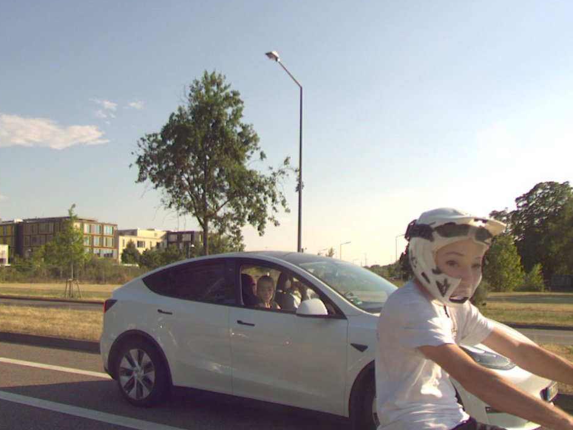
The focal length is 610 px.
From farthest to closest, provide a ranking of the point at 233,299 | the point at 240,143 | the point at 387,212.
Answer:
the point at 240,143 → the point at 233,299 → the point at 387,212

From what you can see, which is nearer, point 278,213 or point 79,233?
point 278,213

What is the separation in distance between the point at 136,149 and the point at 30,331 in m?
16.7

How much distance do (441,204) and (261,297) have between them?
394cm

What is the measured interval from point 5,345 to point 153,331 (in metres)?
6.52

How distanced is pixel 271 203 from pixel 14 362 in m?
21.0

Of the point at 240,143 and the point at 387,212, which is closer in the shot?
the point at 387,212

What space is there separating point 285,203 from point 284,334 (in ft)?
79.7

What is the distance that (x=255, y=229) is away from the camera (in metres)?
26.4

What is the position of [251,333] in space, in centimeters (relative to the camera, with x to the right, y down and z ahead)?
(-32, 104, 540)

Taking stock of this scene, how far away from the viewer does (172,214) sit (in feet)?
100

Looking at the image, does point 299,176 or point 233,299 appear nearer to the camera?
point 233,299

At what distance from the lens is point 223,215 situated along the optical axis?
2977cm

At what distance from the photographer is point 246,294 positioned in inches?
231

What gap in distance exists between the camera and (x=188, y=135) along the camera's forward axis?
2734 cm

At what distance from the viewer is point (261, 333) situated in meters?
5.34

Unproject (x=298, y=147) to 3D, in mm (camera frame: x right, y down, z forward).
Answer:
(465, -2780, 26498)

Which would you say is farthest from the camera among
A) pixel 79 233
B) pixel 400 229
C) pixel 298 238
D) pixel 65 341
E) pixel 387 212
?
pixel 79 233

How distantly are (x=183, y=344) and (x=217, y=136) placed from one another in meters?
21.5

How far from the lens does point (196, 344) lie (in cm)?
572

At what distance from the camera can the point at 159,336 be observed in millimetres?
5933

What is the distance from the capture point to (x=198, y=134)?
26.0m

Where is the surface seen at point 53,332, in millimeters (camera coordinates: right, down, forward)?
(-4662, 2270, 11589)
